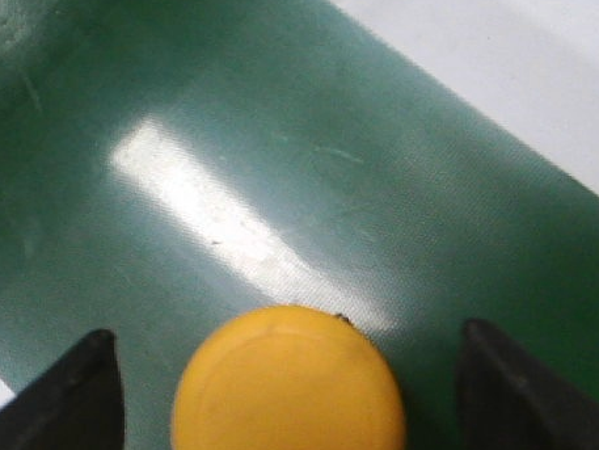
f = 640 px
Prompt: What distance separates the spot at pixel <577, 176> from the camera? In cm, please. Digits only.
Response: 25.3

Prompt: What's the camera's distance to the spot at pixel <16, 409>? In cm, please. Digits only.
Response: 8.6

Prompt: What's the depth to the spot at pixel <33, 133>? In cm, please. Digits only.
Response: 20.0

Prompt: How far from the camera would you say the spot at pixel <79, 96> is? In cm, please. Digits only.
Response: 20.1

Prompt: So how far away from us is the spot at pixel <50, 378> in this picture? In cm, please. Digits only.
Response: 9.4

